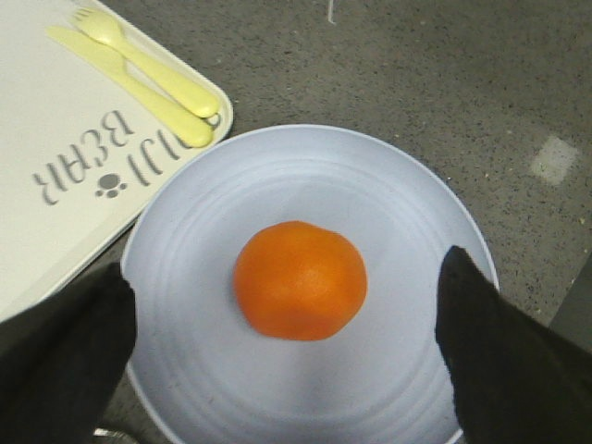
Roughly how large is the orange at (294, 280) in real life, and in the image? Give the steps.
Real size ≈ 7.1 cm
Edges: (233, 280), (366, 280)
Size in pixels = 366 - 233 = 133 px
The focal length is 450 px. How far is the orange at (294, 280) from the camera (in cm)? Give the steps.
Distance from the camera = focal length · real size / size in pixels = 450 · 7.1 / 133 = 24.0 cm
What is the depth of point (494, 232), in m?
0.317
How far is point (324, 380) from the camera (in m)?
0.271
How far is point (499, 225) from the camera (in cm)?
31.9
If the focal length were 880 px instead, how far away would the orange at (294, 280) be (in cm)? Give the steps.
Distance from the camera = focal length · real size / size in pixels = 880 · 7.1 / 133 = 47.0 cm
